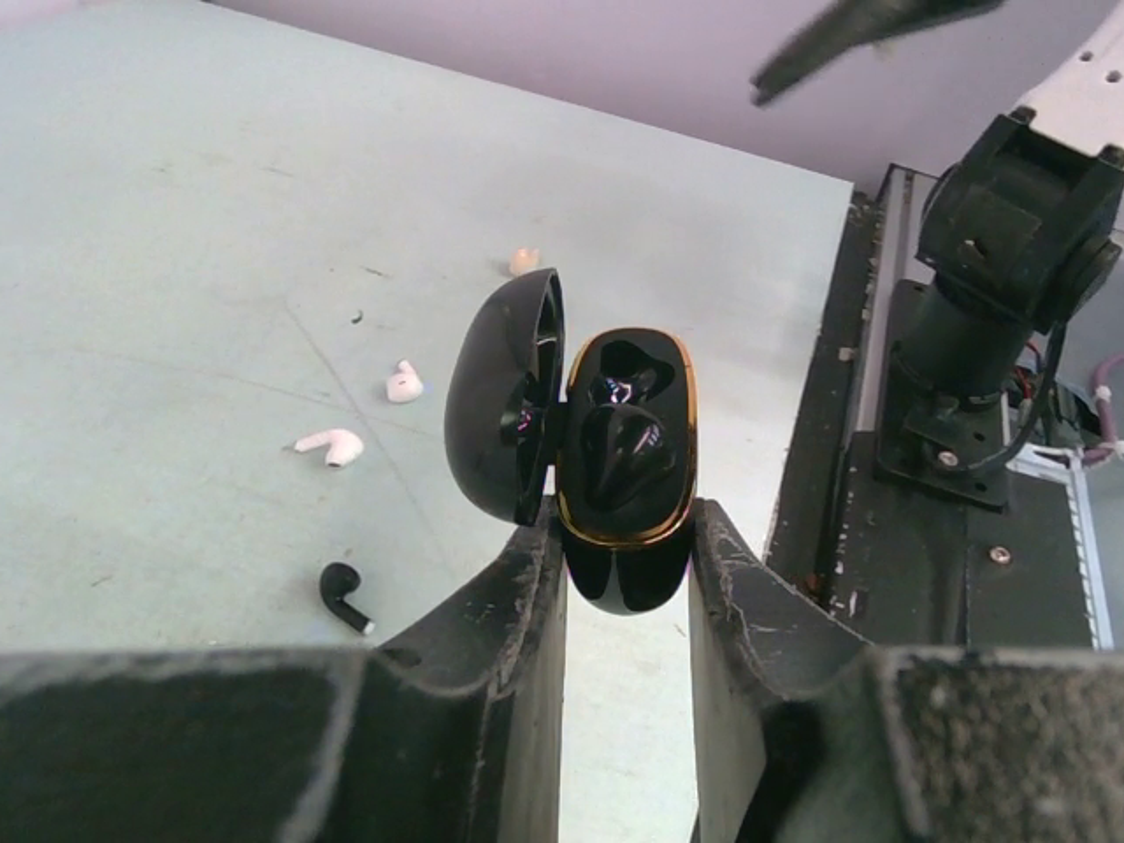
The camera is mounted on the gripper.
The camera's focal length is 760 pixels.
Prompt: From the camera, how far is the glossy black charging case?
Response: About 120 mm

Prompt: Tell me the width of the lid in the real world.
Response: About 18 mm

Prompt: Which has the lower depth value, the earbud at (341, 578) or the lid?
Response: The lid

